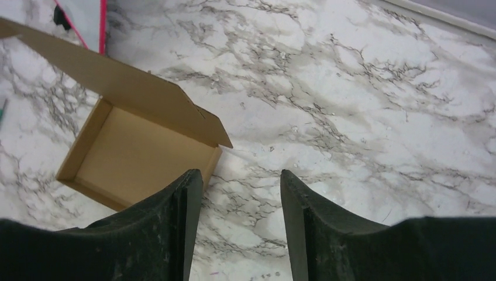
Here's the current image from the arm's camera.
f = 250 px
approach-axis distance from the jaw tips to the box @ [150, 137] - 17 cm
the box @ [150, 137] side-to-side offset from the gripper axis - 15 cm left
